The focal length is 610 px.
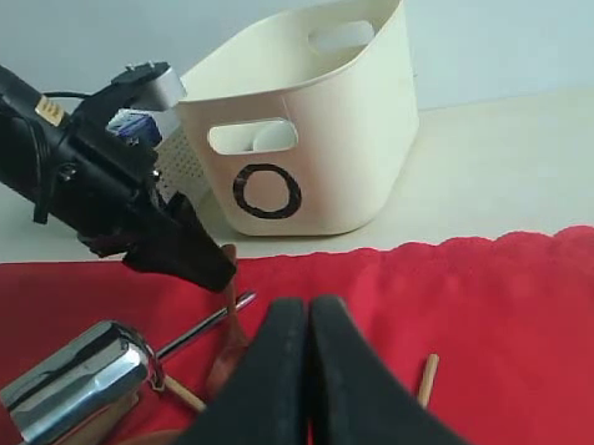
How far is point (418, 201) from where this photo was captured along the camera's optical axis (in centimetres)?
55.2

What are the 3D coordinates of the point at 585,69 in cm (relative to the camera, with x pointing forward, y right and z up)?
(65.3, 30.9, 16.5)

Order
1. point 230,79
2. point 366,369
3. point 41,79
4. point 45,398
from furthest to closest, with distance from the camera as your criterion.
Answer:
point 41,79, point 230,79, point 45,398, point 366,369

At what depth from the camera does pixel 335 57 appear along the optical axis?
0.689m

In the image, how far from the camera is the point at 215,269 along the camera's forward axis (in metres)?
0.428

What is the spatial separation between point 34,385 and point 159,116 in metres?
0.347

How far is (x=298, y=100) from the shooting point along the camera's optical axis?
0.454m

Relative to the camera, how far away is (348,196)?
20.41 inches

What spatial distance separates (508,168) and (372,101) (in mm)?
149

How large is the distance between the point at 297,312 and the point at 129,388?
30.2 cm

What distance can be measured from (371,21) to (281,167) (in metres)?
0.236

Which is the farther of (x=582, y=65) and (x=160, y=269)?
(x=582, y=65)

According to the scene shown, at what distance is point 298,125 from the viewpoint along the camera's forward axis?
1.549ft

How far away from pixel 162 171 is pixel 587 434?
0.425m

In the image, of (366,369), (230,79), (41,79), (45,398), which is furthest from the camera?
(41,79)

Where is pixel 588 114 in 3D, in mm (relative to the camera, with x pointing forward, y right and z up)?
(605, 287, 107)

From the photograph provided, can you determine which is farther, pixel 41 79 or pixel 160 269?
pixel 41 79

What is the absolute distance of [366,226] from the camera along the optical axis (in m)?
0.541

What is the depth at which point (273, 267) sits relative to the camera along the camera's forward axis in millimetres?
512

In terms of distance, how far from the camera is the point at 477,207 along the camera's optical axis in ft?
1.708

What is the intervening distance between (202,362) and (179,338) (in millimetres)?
31

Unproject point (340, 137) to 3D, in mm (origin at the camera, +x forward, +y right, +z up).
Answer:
(486, 34, 68)
